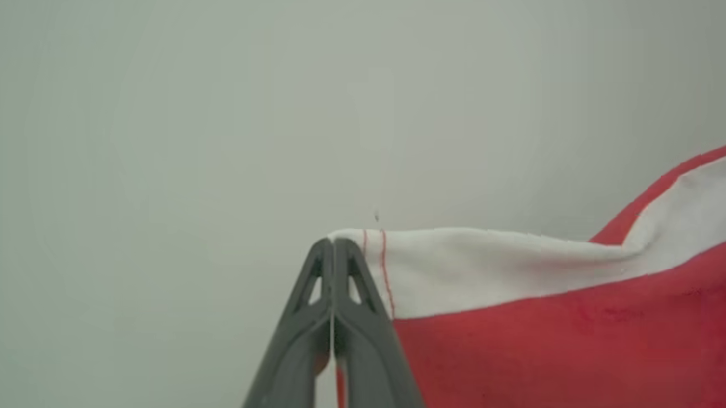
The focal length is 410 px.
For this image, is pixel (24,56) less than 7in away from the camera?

Nope.

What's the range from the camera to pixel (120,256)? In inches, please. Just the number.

12

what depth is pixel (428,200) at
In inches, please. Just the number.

16

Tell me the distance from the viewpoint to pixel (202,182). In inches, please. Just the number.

13

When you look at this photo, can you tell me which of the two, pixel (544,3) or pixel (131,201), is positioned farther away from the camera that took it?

pixel (544,3)

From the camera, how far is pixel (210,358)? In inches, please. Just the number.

14

